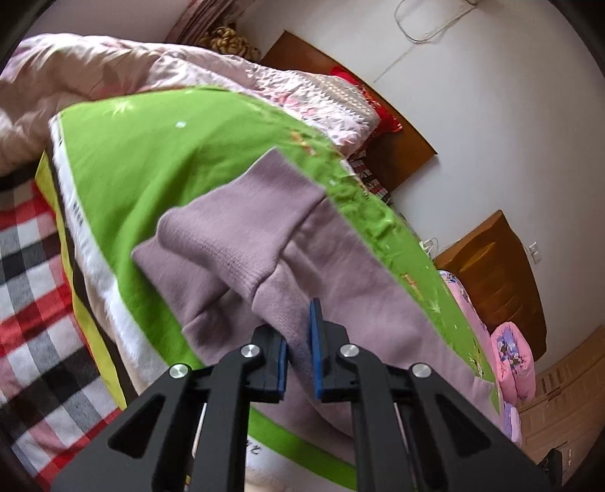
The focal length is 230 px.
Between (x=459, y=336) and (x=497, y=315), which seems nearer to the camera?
(x=459, y=336)

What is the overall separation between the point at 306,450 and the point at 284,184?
7.62 inches

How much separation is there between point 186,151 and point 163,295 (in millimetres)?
127

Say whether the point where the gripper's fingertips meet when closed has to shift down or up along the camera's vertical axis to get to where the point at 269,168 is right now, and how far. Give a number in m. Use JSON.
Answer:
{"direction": "up", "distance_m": 0.102}

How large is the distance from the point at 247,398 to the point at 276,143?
0.883ft

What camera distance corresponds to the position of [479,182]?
1234mm

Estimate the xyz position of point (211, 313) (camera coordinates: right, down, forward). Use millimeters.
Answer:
(-53, 37, 126)

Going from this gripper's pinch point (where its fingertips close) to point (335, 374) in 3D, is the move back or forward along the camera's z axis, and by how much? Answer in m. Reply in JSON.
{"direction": "back", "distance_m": 0.060}

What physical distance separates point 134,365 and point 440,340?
0.33 metres

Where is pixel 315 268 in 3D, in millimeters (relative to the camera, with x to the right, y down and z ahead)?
(10, 13, 174)

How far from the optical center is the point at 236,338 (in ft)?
0.42

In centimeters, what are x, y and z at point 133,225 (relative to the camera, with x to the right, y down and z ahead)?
(-11.4, -1.7, 12.8)

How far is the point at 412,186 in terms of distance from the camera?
1.47 m

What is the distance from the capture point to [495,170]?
1137 millimetres

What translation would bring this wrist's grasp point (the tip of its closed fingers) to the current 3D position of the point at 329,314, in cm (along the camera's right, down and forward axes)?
(2.0, 1.3, 3.7)

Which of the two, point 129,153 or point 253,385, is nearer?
point 253,385

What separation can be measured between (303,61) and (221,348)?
1.87 meters

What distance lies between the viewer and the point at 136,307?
11.2cm

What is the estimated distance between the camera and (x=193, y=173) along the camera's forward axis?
17.2 centimetres

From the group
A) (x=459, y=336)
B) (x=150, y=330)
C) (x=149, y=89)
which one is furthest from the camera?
(x=459, y=336)

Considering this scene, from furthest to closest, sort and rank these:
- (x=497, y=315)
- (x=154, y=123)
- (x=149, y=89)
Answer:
(x=497, y=315), (x=149, y=89), (x=154, y=123)

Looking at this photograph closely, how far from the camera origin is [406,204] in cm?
154.0

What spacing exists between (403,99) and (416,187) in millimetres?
638

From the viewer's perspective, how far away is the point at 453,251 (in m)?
1.44

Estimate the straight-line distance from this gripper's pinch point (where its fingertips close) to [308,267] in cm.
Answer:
4.3

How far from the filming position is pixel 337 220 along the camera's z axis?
20.4cm
